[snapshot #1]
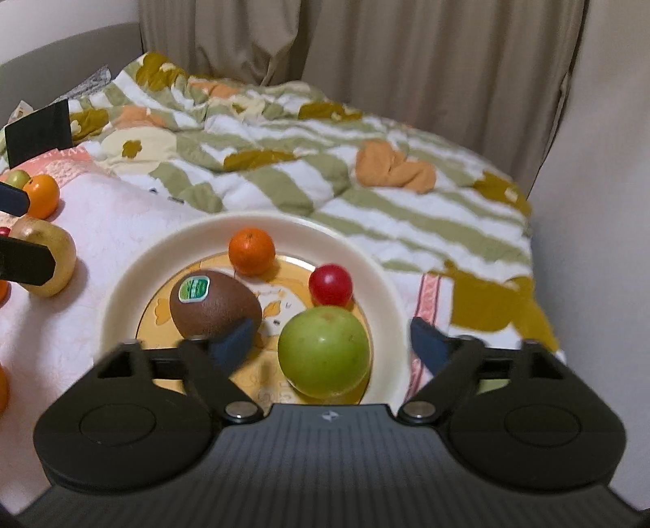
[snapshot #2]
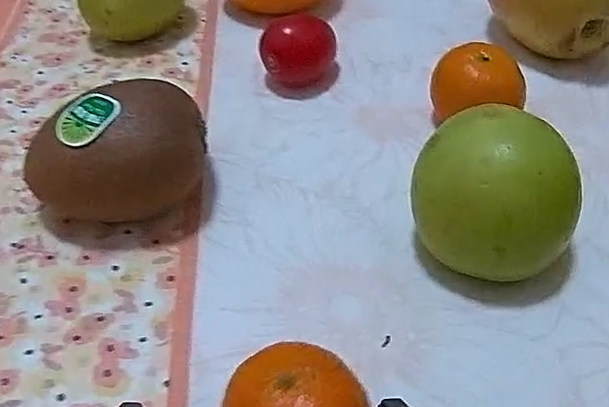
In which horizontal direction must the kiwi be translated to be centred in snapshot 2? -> right
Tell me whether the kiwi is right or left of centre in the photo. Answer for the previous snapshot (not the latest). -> left
